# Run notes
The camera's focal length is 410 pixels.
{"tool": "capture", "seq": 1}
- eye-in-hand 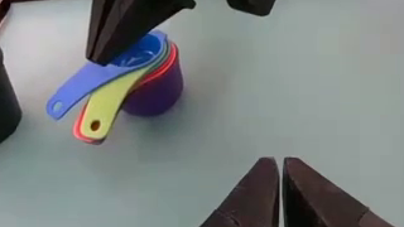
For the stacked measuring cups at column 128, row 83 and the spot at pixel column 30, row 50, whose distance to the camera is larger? spot at pixel column 30, row 50
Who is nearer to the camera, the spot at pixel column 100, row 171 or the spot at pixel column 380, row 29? spot at pixel column 100, row 171
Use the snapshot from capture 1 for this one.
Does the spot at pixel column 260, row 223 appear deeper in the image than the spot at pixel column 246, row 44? no
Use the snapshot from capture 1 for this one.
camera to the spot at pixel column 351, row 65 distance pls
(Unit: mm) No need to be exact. 450
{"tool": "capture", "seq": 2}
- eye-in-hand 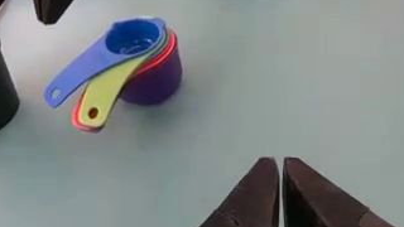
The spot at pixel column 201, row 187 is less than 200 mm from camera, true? no
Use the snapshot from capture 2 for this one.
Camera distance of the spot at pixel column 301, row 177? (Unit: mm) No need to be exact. 91
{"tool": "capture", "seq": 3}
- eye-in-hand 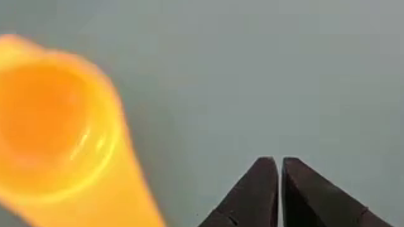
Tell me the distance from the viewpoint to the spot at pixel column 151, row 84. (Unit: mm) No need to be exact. 190
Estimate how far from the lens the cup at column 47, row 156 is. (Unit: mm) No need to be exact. 165
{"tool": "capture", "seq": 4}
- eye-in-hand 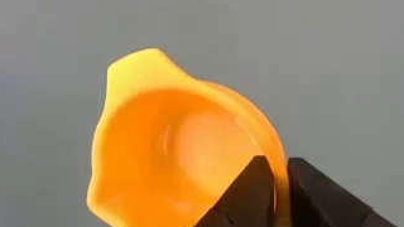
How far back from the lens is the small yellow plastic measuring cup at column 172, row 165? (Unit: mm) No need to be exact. 126
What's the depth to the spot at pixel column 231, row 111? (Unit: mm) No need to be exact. 104
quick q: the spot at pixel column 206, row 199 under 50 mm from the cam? no
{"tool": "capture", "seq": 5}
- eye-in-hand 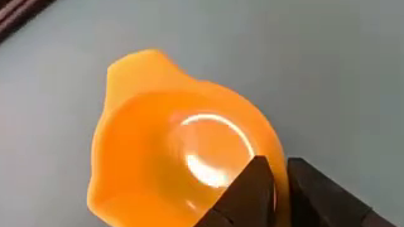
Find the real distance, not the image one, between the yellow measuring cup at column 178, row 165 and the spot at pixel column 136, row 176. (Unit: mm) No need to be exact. 13
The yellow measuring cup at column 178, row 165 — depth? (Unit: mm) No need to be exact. 126
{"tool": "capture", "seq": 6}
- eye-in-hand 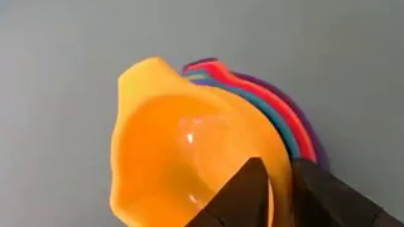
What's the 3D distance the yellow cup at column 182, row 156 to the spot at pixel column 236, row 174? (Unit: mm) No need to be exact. 36
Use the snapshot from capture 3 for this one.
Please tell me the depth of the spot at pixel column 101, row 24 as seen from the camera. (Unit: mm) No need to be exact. 179
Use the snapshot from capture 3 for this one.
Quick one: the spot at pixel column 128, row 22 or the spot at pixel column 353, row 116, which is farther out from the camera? spot at pixel column 353, row 116
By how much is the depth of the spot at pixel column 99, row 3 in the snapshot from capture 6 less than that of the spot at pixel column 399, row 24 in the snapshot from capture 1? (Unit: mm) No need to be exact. 217
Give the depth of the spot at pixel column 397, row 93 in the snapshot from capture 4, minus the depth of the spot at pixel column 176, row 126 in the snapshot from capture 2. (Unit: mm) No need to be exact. -213
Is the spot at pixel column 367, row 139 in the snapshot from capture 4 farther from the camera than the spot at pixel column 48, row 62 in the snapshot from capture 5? no
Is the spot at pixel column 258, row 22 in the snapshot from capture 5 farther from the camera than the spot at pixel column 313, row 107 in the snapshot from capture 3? yes
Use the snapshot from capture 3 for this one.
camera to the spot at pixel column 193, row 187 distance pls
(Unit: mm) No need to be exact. 203
